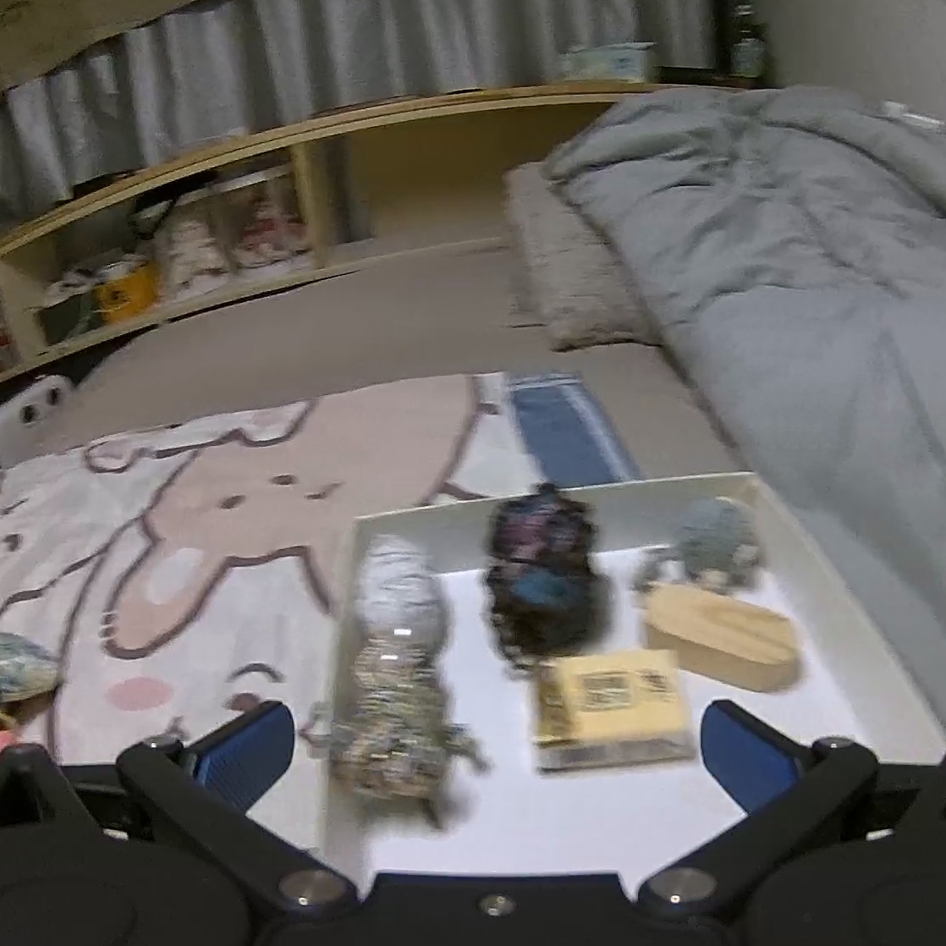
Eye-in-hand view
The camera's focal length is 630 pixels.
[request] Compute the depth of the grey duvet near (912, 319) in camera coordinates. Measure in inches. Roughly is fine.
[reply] Its depth is about 15 in.
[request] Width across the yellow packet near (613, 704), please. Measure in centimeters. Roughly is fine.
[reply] I'd put it at 7 cm.
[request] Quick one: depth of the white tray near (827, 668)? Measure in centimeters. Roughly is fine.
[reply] It's roughly 32 cm from the lens.
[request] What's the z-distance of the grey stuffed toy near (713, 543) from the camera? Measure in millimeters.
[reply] I'd say 365 mm.
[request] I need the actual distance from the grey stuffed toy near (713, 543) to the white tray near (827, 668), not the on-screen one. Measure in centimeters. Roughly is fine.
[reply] 10 cm or so.
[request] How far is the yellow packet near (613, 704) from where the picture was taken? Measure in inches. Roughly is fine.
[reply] Around 11 in.
